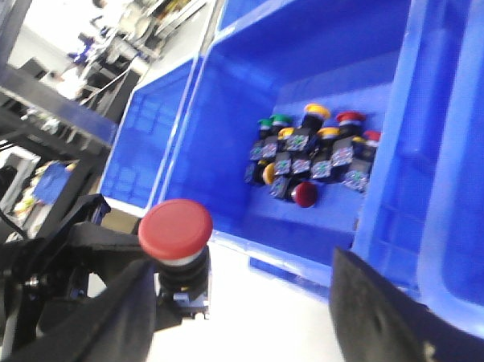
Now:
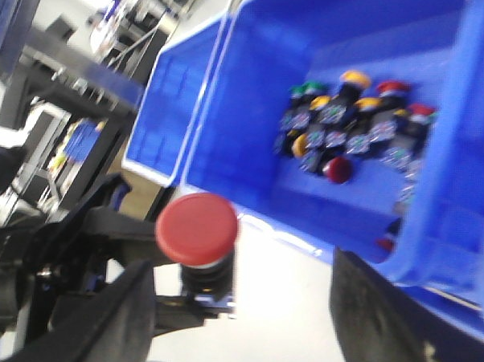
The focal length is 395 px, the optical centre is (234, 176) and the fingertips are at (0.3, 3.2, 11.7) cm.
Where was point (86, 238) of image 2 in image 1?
[69, 252]
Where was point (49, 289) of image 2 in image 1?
[35, 299]
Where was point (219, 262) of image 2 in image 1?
[195, 257]
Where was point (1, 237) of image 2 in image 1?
out of view
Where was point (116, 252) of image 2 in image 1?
[97, 265]
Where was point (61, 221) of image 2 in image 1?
[47, 237]
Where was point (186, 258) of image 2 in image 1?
[166, 253]
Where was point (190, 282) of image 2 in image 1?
[168, 282]
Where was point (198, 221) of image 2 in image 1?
[175, 222]
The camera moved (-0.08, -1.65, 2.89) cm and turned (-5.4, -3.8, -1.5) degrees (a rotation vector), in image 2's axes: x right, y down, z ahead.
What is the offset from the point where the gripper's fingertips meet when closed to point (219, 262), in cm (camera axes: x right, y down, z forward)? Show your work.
Match in image 1: (195, 257)
Lens distortion: small
Corrected for the turn = (195, 257) rotated by (5.4, 3.8, 1.5) degrees = (220, 218)
Parallax in y = 218 − 262 = -44 px
Pixels from centre = 218 − 176 = 42 px
Depth = (focal length × move down − pixels from centre × move ahead) / parallax = (395 × (-1.65) − 42 × 2.89) / (-44) = (-651.75 − 121.38) / (-44) = -773.13 / (-44) = 17.6 cm
Right of the camera = (x − centre x) × depth / focal length = (219 − 234) × 17.6 / 395 = -0.7 cm
Down from the camera = (y − centre y) × depth / focal length = (262 − 176) × 17.6 / 395 = 3.8 cm
From the fingertips = (right, down, depth) − fingertips = (-0.7, 3.8, 17.6) − (0.3, 3.2, 11.7) = (-1.0, 0.6, 5.9) cm
Between the fingers? no
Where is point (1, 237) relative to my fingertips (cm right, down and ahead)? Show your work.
Match in image 1: out of view, so can't triangulate
Depth ≈ 23.1 cm
Right of the camera = (x − centre x) × depth / focal length = (1 − 234) × 23.1 / 395 = -13.6 cm
Down from the camera = (y − centre y) × depth / focal length = (237 − 176) × 23.1 / 395 = 3.6 cm
From the fingertips = (right, down, depth) − fingertips = (-13.6, 3.6, 23.1) − (0.3, 3.2, 11.7) = (-13.9, 0.4, 11.4) cm
Between the fingers? no
